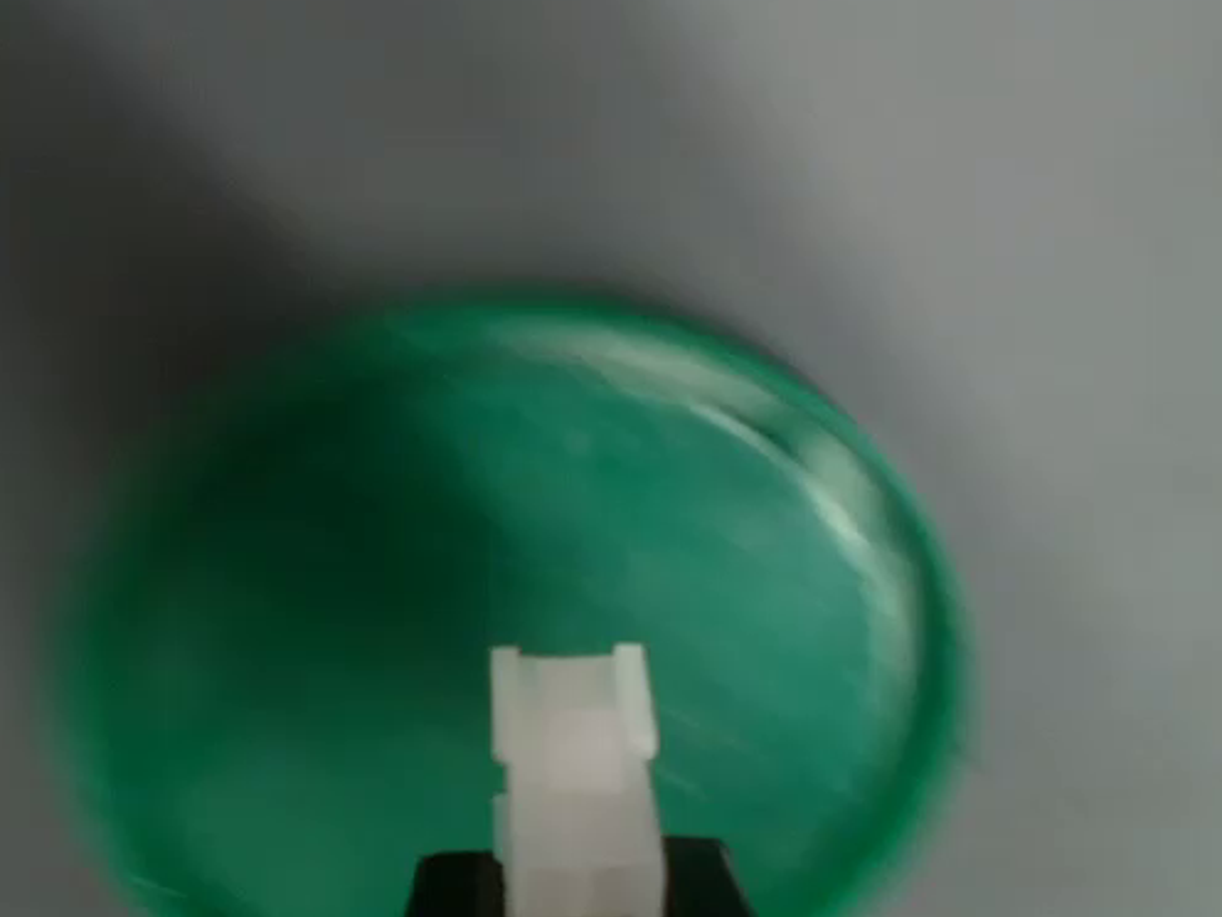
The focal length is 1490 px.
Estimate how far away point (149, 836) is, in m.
0.15
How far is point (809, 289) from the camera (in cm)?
12.5
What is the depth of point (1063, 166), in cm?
11.9
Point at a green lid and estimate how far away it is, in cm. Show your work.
Position in the image: (309, 649)
Edge pixels: (72, 718), (950, 577)
Apparent span = sqrt((950 - 72)**2 + (718 - 577)**2) = 889 px
Actual span ~ 8.5 cm
Distance = focal length * actual span / apparent span = 1490 * 8.5 / 889 = 14.2 cm
